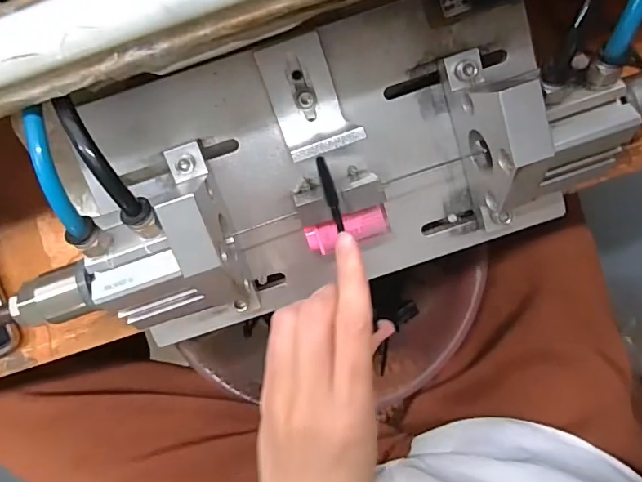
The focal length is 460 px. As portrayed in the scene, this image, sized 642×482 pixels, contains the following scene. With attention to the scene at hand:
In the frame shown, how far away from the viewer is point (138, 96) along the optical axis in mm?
257

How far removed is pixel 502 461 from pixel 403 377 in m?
0.173

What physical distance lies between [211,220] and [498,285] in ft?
1.119

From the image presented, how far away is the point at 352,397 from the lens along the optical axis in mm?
213

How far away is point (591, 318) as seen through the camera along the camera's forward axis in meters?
0.452

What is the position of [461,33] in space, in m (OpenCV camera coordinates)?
(0.081, -0.122, 0.263)

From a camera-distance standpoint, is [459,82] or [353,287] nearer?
[353,287]

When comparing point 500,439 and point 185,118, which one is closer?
point 185,118

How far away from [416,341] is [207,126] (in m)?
0.397

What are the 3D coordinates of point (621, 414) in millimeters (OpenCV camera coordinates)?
(249, 141, 419)

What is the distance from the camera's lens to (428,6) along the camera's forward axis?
0.838 ft

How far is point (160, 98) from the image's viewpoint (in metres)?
0.259

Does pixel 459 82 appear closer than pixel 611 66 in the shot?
No

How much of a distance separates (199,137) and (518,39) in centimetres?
19.6

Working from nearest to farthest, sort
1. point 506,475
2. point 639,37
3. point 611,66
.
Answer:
point 611,66 → point 639,37 → point 506,475

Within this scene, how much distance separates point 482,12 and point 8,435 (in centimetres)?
48.1

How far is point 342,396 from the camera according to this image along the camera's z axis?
212 mm

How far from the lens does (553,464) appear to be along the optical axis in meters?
0.392

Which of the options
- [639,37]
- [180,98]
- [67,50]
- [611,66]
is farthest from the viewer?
[639,37]

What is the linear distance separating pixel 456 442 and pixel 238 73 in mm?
342

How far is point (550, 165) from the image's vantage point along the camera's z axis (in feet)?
0.769

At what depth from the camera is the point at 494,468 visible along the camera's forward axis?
39.3 centimetres

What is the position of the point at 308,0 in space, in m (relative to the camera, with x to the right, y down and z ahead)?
(-0.005, -0.097, 0.177)
